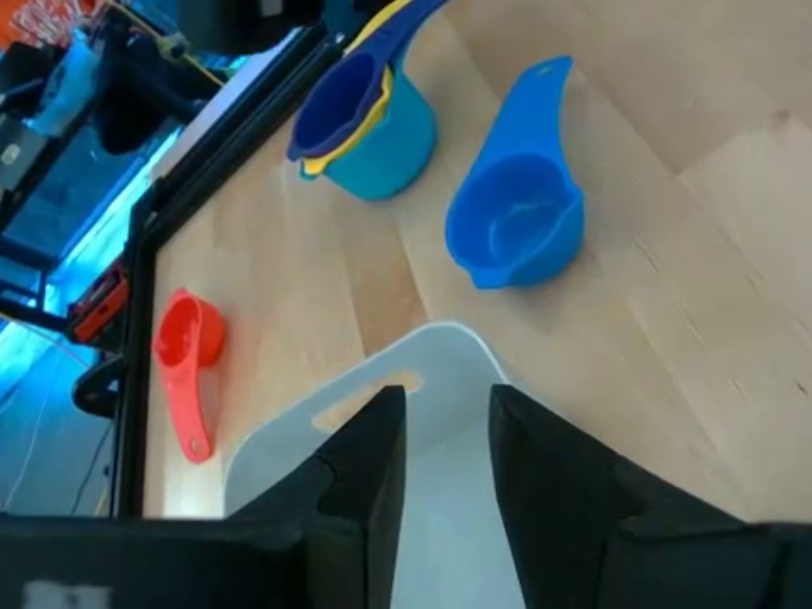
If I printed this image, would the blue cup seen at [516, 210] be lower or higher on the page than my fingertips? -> higher
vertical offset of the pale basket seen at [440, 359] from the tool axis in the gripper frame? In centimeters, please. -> down 3.6 centimeters
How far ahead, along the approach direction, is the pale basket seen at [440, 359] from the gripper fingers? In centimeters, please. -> 9.8 centimeters
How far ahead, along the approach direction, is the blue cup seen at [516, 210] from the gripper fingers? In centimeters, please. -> 19.2 centimeters
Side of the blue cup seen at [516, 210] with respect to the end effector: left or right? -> right
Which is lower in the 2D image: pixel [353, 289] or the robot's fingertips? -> the robot's fingertips
